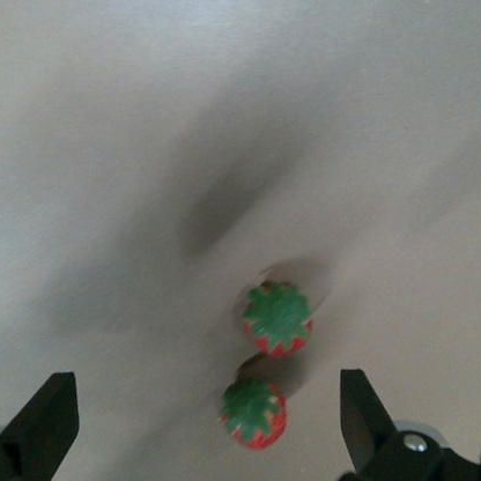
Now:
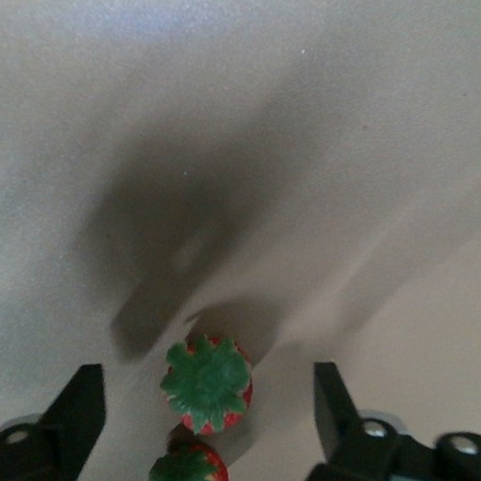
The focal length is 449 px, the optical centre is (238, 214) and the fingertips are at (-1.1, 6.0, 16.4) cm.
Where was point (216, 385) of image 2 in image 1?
[287, 316]
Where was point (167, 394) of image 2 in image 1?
[249, 321]
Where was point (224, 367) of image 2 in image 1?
[293, 303]
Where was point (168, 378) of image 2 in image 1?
[249, 309]
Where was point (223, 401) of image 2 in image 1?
[292, 328]
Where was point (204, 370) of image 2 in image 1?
[278, 303]
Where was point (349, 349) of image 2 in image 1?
[390, 304]
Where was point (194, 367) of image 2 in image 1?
[270, 301]
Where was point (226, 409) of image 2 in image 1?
[293, 334]
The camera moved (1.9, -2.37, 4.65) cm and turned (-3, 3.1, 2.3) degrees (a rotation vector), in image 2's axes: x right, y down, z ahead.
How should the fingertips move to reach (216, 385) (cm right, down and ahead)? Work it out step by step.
Match in image 1: (287, 316)
Lens distortion: small
Corrected for the turn = (287, 316) rotated by (3, -3.1, -2.3) degrees = (266, 290)
Parallax in y = 290 - 385 = -95 px
Pixels from centre = 290 - 214 = 76 px
Depth = (focal length · move down - pixels from centre · move ahead) / parallax = (449 · (-2.37) - 76 · 4.65) / (-95) = (-1064.13 - 353.4) / (-95) = -1417.53 / (-95) = 14.9 cm
Right of the camera = (x - centre x) · depth / focal length = (216 - 238) · 14.9 / 449 = -0.7 cm
Down from the camera = (y - centre y) · depth / focal length = (385 - 214) · 14.9 / 449 = 5.7 cm
Offset = (right, down, depth) - fingertips = (-0.7, 5.7, 14.9) - (-1.1, 6.0, 16.4) = (0.4, -0.3, -1.5) cm
Between the fingers? yes
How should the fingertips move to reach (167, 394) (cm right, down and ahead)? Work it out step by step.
Match in image 1: (249, 321)
Lens distortion: small
Corrected for the turn = (249, 321) rotated by (3, -3.1, -2.3) degrees = (228, 296)
Parallax in y = 296 - 394 = -98 px
Pixels from centre = 296 - 214 = 82 px
Depth = (focal length · move down - pixels from centre · move ahead) / parallax = (449 · (-2.37) - 82 · 4.65) / (-98) = (-1064.13 - 381.3) / (-98) = -1445.43 / (-98) = 14.7 cm
Right of the camera = (x - centre x) · depth / focal length = (167 - 238) · 14.7 / 449 = -2.3 cm
Down from the camera = (y - centre y) · depth / focal length = (394 - 214) · 14.7 / 449 = 5.9 cm
Offset = (right, down, depth) - fingertips = (-2.3, 5.9, 14.7) - (-1.1, 6.0, 16.4) = (-1.2, -0.1, -1.7) cm
Between the fingers? yes
